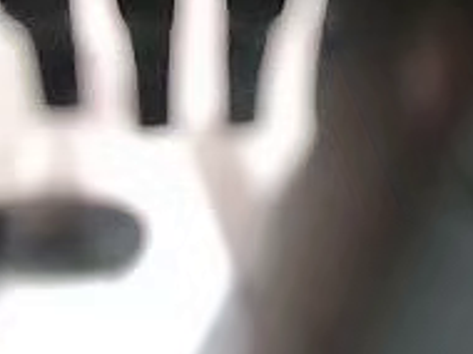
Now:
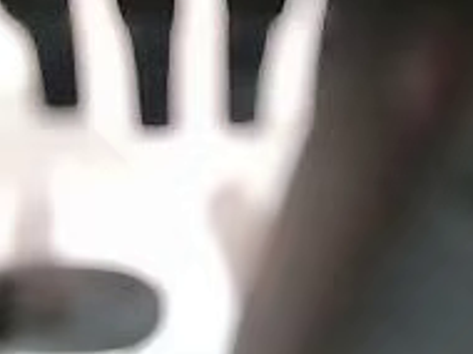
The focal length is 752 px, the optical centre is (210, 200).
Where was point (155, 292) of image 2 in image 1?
[139, 222]
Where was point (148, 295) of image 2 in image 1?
[131, 225]
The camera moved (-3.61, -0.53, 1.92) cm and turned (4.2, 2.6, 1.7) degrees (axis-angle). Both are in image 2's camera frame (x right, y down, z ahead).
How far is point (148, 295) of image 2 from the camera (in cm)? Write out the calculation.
In image 1: (131, 225)
Lens distortion: small
Without the rotation = (131, 225) rotated by (-4.2, -2.6, -1.7) degrees = (97, 284)
Parallax in x = 97 - 148 = -51 px
Pixels from centre = 97 - 210 = -113 px
Depth = (focal length * move right - pixels from centre * move ahead) / parallax = (752 * (-3.61) - (-113) * 1.92) / (-51) = (-2714.72 - (-216.96)) / (-51) = -2497.76 / (-51) = 49.0 cm
